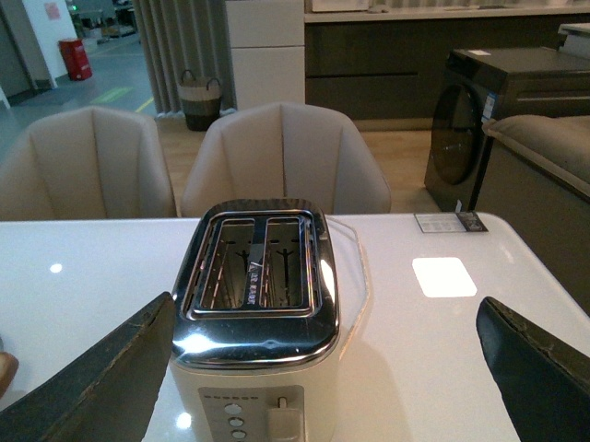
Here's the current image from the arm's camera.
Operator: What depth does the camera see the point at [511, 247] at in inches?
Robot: 27.6 in
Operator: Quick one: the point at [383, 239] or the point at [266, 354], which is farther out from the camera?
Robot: The point at [383, 239]
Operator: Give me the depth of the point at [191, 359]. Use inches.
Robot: 10.9 in
